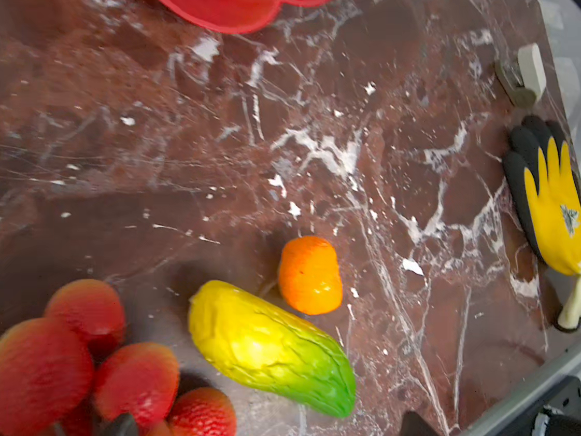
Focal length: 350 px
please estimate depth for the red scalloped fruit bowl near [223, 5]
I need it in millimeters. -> about 233 millimeters
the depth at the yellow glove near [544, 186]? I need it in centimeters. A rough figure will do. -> about 41 centimeters
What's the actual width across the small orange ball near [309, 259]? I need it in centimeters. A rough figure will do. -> about 4 centimeters
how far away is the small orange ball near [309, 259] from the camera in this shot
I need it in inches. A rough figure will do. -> about 9 inches
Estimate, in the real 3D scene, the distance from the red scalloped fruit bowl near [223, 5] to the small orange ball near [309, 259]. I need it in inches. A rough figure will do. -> about 7 inches
